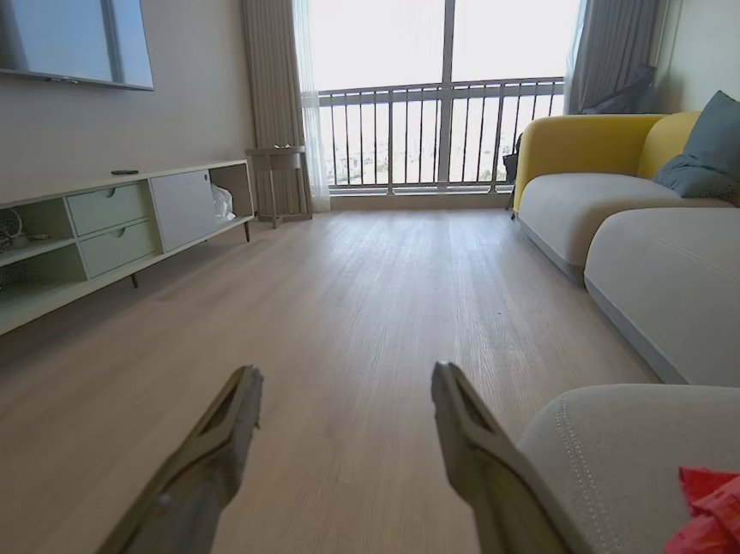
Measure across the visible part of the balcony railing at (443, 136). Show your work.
Actual span ≈ 79.1 cm
Edges: (440, 84), (446, 188)
Span in pixels = √((446 - 440)² + (188 - 84)²) = 104 px
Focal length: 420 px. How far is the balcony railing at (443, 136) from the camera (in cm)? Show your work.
Depth = focal length · actual span / span in pixels = 420 · 79.1 / 104 = 319.4 cm
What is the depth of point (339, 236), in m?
2.666
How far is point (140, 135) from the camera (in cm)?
215.9
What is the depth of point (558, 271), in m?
1.813
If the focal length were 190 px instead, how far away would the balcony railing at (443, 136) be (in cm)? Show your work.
Depth = focal length · actual span / span in pixels = 190 · 79.1 / 104 = 144.5 cm
